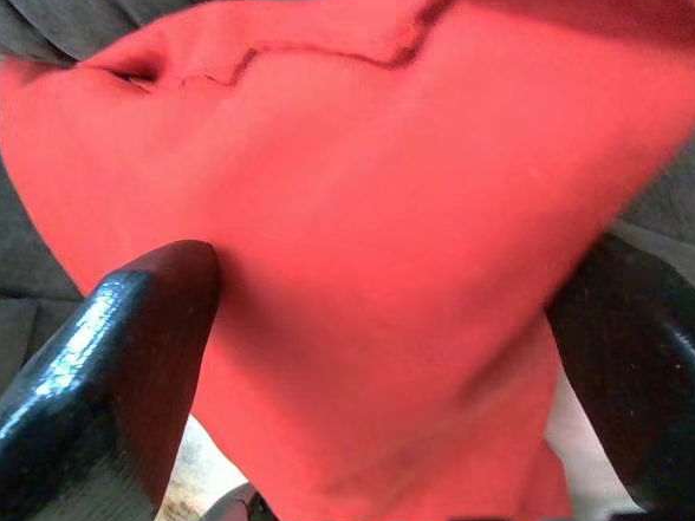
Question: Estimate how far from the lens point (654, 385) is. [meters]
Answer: 0.065 m

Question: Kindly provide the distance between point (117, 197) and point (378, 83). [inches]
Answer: 3.4 in

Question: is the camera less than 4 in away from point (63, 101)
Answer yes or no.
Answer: No

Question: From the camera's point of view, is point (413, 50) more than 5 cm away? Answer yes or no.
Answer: Yes

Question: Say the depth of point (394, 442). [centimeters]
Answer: 10.7 cm

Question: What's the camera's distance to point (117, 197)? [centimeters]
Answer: 13.1 cm

